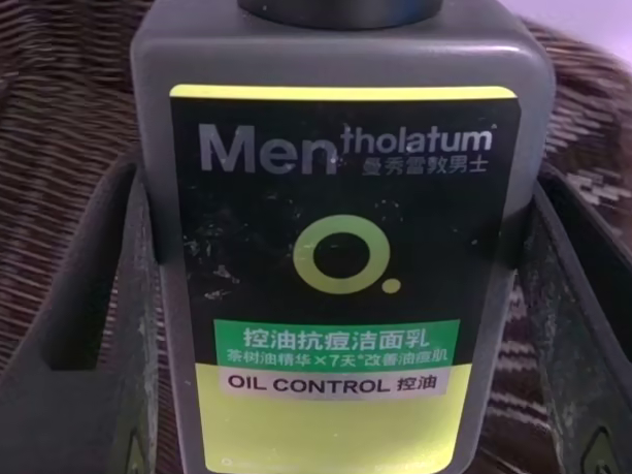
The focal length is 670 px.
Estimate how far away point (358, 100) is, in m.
0.105
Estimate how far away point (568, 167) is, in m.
0.274
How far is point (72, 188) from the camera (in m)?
0.300
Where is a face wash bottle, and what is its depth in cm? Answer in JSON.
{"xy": [343, 226], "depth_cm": 11.5}
